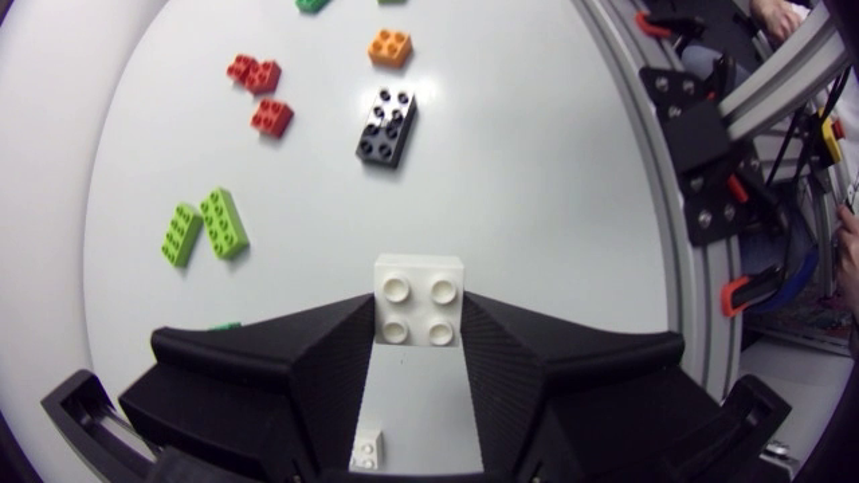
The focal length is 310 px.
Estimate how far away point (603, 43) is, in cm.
22.9
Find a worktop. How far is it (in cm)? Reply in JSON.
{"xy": [538, 201], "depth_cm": 22.4}
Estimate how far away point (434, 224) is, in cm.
23.3
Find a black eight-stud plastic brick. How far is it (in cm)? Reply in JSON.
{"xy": [385, 128], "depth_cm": 23.2}
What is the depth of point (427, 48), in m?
0.264
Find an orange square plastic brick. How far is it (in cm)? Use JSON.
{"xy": [389, 48], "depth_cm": 24.9}
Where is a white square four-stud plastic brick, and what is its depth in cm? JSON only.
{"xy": [419, 302], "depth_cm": 10.3}
